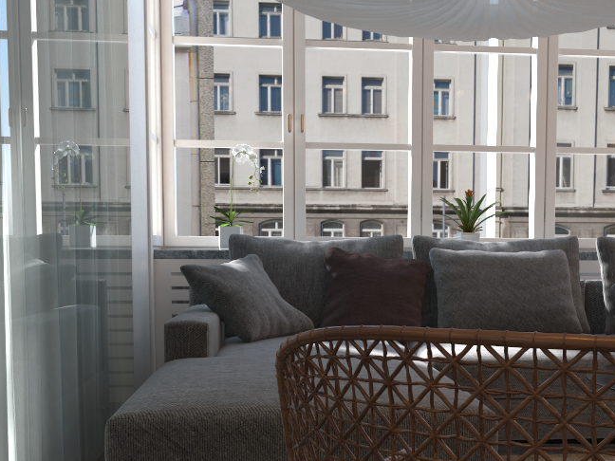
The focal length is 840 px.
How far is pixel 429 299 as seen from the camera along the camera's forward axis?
152 inches

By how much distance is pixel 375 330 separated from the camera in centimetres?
90

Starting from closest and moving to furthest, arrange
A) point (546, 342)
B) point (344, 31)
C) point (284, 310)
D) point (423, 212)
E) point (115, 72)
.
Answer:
point (546, 342) → point (115, 72) → point (284, 310) → point (423, 212) → point (344, 31)

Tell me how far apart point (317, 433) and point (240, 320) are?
2393 mm

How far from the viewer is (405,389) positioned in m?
2.21

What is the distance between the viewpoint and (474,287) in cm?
372

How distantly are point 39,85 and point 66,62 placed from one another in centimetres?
32

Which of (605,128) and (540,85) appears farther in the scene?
(605,128)

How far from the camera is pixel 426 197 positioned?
15.0 ft

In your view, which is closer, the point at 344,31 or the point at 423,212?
the point at 423,212

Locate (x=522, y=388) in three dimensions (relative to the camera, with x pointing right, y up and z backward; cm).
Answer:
(80, -58, -302)

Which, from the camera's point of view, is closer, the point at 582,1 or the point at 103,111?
the point at 582,1

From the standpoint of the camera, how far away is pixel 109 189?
123 inches

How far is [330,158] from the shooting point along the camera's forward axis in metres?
60.3

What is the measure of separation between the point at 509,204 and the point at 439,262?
5162 centimetres

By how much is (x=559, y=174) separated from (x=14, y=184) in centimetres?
5348

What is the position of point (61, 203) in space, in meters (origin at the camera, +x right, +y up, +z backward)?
(-0.68, 0.07, -2.42)

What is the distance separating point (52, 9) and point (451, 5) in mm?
1076

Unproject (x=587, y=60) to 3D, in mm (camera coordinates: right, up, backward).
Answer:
(17378, 10526, -52251)

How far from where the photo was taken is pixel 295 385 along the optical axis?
102 centimetres

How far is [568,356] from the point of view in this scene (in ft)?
10.1

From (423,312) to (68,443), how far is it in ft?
6.20

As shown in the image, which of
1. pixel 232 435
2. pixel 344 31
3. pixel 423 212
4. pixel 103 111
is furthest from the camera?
pixel 344 31
